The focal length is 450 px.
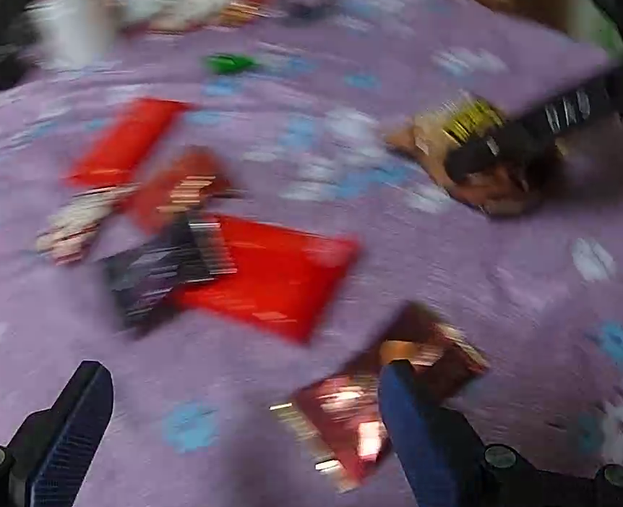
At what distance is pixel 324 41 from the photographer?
41.0 cm

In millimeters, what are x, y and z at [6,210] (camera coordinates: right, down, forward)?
(-240, -34, 293)

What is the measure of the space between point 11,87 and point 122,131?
359 mm

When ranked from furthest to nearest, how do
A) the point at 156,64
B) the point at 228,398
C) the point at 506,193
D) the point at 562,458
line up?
1. the point at 156,64
2. the point at 506,193
3. the point at 228,398
4. the point at 562,458

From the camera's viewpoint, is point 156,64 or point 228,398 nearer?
point 228,398

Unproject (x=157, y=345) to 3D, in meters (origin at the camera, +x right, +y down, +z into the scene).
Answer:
(-0.073, 0.044, 0.200)

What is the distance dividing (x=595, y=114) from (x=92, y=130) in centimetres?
37.4

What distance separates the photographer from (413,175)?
0.26 meters

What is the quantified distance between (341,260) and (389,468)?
0.10 meters

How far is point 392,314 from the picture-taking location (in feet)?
0.64

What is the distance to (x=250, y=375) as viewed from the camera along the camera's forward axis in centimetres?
18.5

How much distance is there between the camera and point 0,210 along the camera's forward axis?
29.6 centimetres

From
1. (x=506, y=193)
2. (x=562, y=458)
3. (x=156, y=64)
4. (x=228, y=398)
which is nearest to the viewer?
(x=562, y=458)

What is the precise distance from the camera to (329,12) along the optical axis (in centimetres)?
47.0

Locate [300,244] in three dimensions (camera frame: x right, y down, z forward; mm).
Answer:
(-5, -4, 210)

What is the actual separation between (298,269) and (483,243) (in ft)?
0.32

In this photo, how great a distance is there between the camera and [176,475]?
156mm

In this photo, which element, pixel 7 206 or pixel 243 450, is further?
pixel 7 206

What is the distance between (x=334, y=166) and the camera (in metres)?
0.27

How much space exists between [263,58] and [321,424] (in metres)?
0.35

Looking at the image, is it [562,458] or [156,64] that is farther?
[156,64]

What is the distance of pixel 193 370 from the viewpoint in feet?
0.62

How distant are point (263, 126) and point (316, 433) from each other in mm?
218
